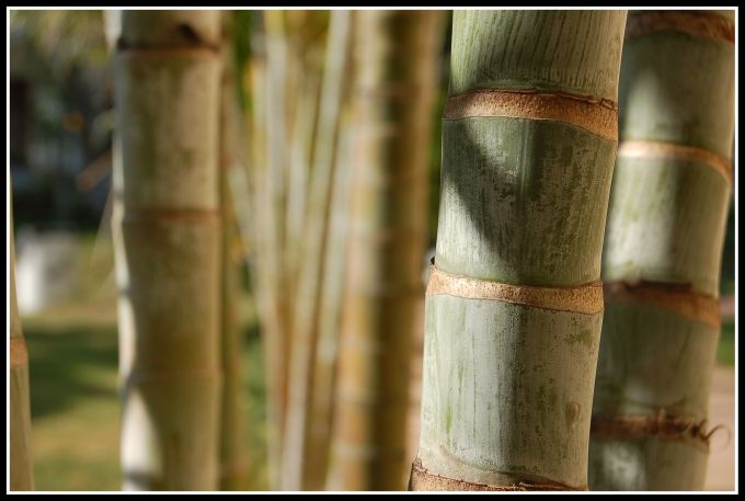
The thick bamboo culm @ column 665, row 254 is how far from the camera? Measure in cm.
87.5 centimeters or so.
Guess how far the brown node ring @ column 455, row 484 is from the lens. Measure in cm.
It's roughly 69.4 centimeters from the lens.
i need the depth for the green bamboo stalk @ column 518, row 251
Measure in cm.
Looks like 67.3 centimeters.
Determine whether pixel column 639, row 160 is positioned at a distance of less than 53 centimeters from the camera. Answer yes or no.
No.
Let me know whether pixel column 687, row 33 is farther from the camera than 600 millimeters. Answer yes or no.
Yes.
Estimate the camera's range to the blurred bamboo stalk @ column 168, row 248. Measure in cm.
Around 97.6 centimeters.
